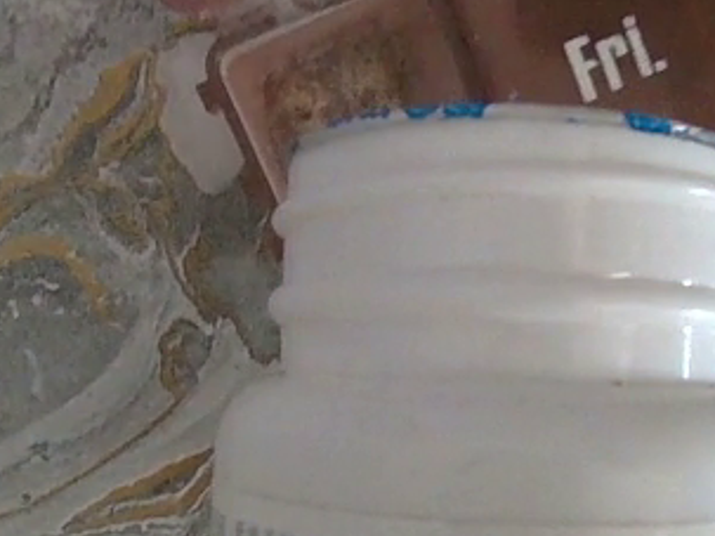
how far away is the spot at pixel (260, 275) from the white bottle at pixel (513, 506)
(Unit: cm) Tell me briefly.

It's about 7.6 centimeters.

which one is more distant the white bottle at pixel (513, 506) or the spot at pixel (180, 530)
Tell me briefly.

Probably the spot at pixel (180, 530).

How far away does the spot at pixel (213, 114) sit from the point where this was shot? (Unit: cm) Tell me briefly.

The depth is 12.4 centimeters.

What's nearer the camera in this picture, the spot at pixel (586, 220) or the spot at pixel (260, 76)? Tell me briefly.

The spot at pixel (586, 220) sits closer.

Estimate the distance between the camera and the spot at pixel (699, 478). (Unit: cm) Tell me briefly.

Looks like 5.7 centimeters.

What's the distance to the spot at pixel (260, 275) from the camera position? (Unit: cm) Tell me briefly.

12.6 centimeters from the camera.

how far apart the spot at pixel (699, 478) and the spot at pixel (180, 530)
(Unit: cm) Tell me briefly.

Estimated: 8.9 centimeters.

